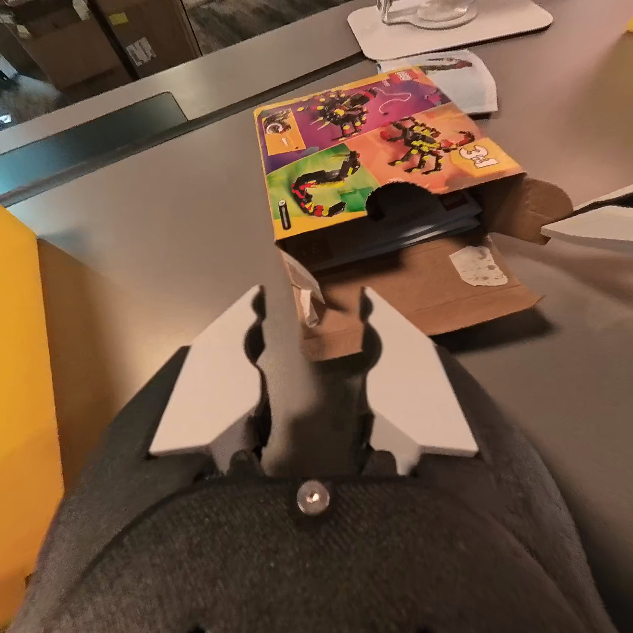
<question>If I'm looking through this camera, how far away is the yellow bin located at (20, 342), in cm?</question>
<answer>~16.9 cm</answer>
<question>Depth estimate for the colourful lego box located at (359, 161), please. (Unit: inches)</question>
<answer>~6.7 in</answer>
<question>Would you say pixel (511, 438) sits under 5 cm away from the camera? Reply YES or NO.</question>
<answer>NO</answer>
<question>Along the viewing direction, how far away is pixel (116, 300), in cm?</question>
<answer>~20.6 cm</answer>
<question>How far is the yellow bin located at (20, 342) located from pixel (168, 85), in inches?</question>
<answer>~14.9 in</answer>
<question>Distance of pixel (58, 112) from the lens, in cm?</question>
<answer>~35.7 cm</answer>
